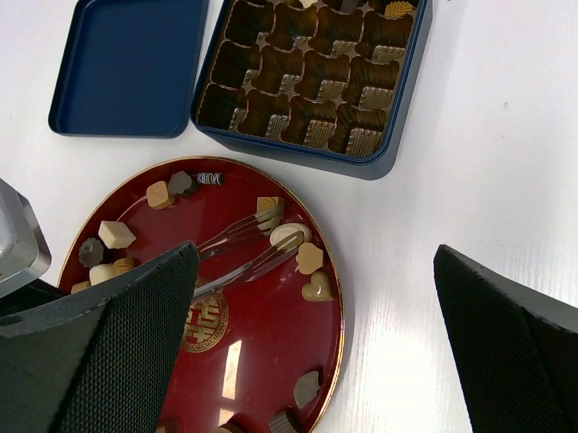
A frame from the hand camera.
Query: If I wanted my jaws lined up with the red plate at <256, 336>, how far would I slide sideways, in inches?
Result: Best guess: 2.2 inches to the left.
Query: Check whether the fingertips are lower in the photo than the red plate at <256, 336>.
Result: No.
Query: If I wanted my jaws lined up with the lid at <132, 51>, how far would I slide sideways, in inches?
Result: Best guess: 8.8 inches to the left.
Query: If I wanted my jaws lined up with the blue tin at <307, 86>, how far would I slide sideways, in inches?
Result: Best guess: 0.5 inches to the left.
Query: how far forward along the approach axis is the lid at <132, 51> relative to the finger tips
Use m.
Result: Around 0.354 metres to go.
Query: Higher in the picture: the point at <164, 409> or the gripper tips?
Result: In the picture, the gripper tips appear higher than the point at <164, 409>.
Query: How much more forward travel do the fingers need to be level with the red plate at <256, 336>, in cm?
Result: 5.4 centimetres or so.
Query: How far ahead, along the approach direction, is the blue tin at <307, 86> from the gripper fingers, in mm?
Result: 241 millimetres from the fingertips.
